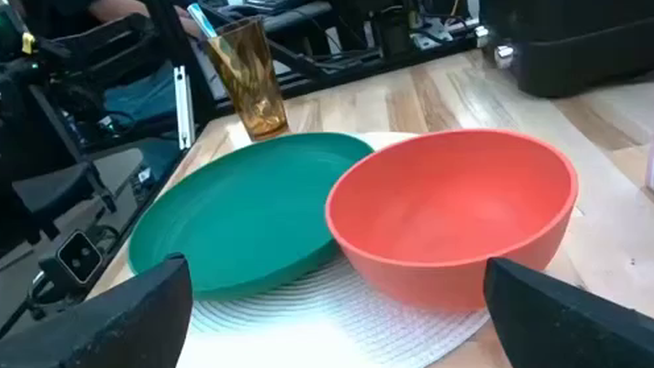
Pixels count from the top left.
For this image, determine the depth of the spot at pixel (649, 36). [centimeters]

around 44.7 centimeters

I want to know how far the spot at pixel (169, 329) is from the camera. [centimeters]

around 8.5 centimeters

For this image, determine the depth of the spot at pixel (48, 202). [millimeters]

around 1526 millimeters

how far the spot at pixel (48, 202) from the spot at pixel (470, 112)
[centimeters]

around 158.4 centimeters

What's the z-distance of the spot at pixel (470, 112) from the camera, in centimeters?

around 52.0 centimeters

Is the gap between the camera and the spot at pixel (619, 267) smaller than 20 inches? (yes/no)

yes

